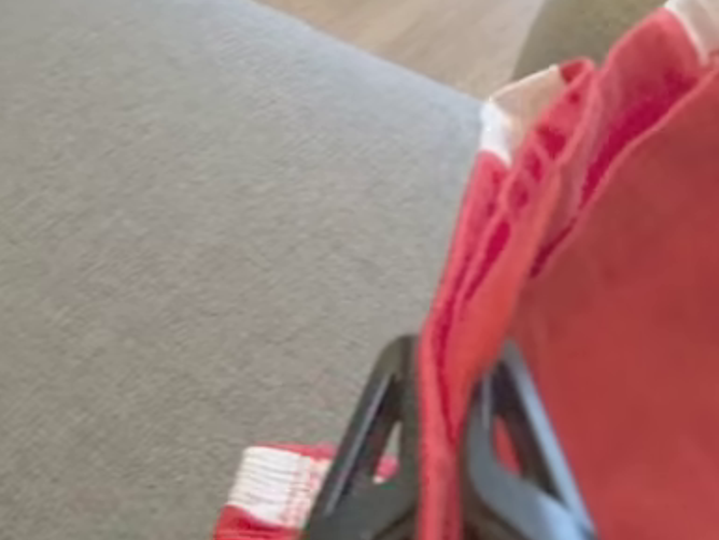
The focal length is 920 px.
(1) Which is farther away in this picture, the surface at column 10, row 511 or the surface at column 346, row 137? Format: JSON
Solution: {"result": "surface at column 346, row 137"}
(2) Identify whichever of the surface at column 127, row 131 and the surface at column 75, row 512 lies farther from the camera. Format: JSON
Solution: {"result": "surface at column 127, row 131"}
(3) Let me know the depth of the surface at column 120, row 98. Use centimetres. Roughly is fine. Format: JSON
Solution: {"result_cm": 43}
(4) Tell me how far into the scene the surface at column 183, row 120 sits, measured from the camera. Use centimetres. Roughly is fine. Format: JSON
Solution: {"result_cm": 42}
(5) Looking at this photo, what's the depth of the surface at column 98, row 481, in centimetres? Roughly is fine. Format: JSON
Solution: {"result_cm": 29}
